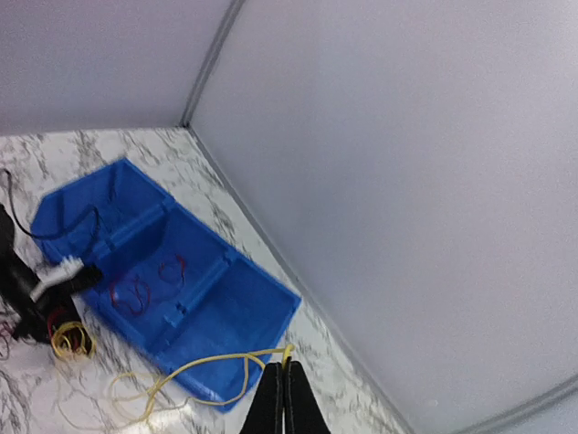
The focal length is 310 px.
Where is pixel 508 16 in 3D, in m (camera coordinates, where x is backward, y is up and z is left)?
(-0.362, 0.331, -0.368)

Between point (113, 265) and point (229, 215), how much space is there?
36.9cm

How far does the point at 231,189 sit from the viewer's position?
0.873 m

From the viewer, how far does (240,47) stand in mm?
801

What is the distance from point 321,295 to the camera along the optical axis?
72.7cm

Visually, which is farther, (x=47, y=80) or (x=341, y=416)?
(x=47, y=80)

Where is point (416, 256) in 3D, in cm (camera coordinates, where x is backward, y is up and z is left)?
(-55.8, -7.4, -24.1)

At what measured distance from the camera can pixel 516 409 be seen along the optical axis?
16.51 inches

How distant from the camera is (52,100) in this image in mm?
645

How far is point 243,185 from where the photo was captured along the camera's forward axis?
0.864 m

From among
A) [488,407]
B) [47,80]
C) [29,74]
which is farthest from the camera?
[47,80]

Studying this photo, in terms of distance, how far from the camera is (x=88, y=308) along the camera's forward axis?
0.447 metres

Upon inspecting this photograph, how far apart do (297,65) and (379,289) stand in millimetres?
532

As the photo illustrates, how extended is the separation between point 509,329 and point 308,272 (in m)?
0.466

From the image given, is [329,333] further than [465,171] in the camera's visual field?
Yes

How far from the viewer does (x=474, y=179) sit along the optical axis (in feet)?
1.529

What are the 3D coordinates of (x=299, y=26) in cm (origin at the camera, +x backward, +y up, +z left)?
(-65.5, 45.0, -2.8)

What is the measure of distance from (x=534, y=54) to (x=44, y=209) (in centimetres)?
85.1

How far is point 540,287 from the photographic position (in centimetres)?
40.1

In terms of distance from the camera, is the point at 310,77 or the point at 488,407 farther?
the point at 310,77

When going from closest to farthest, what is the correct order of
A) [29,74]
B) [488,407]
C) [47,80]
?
[488,407]
[29,74]
[47,80]

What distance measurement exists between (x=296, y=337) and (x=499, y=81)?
24.48 inches

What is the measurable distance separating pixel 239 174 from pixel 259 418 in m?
0.834
